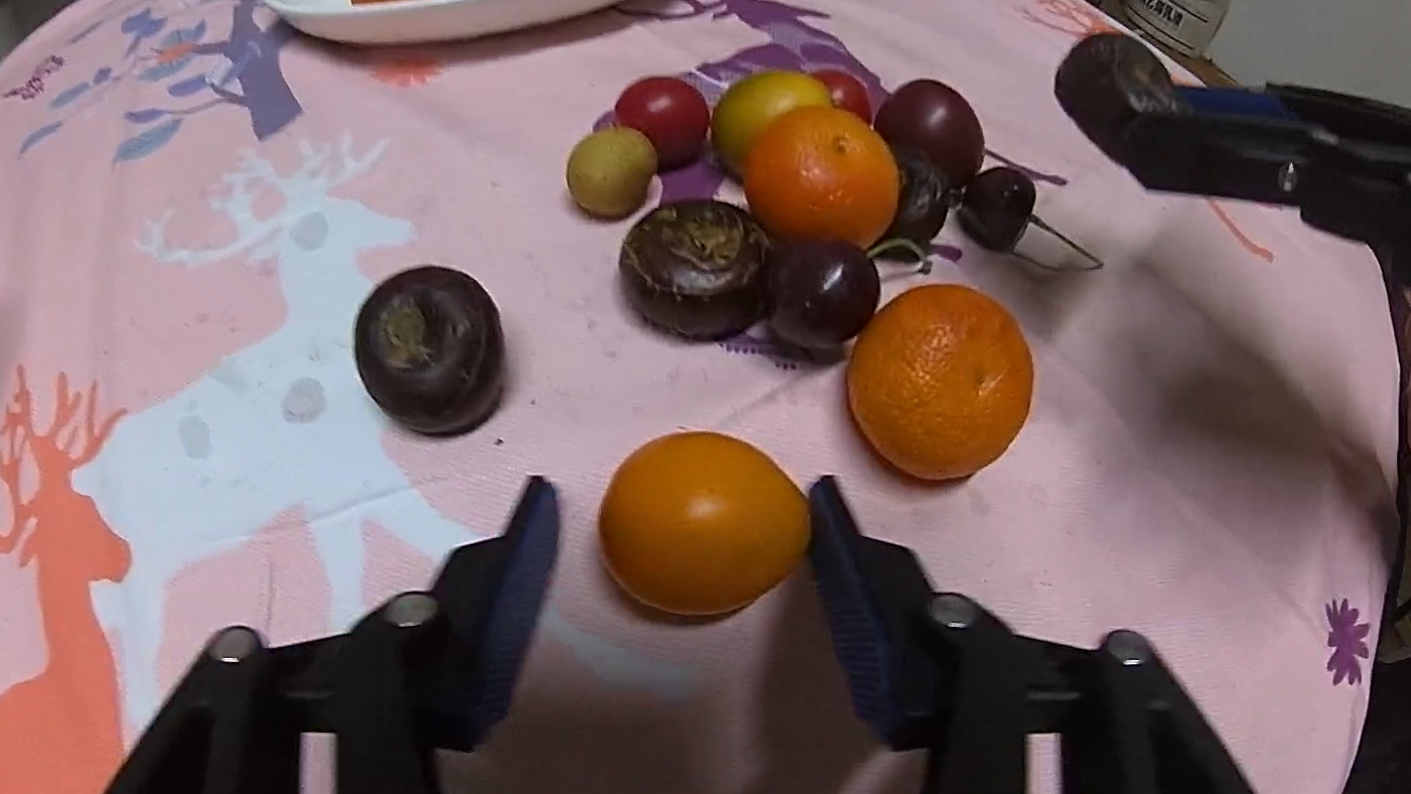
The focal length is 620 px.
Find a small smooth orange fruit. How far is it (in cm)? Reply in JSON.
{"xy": [704, 524], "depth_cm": 10.0}
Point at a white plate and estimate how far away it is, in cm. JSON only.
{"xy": [487, 15], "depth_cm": 22.1}
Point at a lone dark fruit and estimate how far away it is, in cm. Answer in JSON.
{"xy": [429, 348], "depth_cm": 12.8}
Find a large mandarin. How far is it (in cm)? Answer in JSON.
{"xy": [941, 380], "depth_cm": 11.8}
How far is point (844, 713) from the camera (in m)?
0.105
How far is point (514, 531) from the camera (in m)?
0.099
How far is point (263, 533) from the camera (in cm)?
11.7
